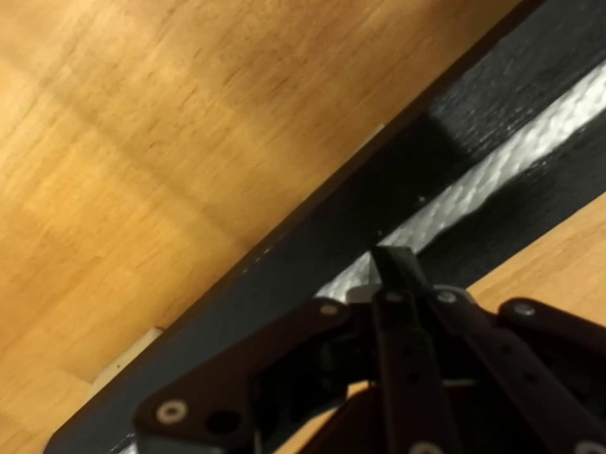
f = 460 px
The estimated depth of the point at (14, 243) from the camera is 0.237m.
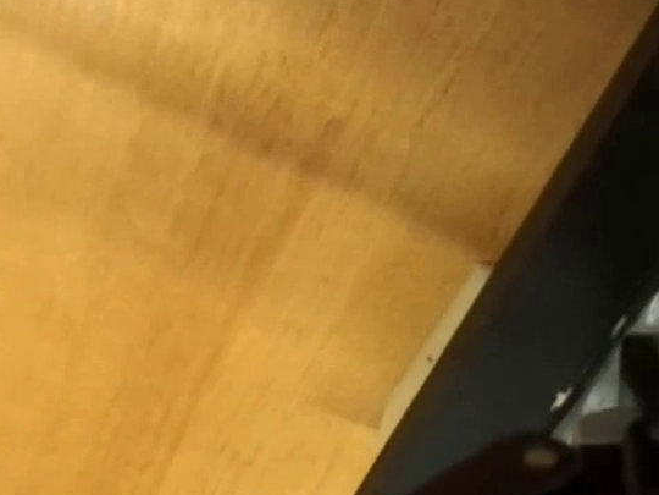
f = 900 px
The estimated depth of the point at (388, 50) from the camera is 0.205m.
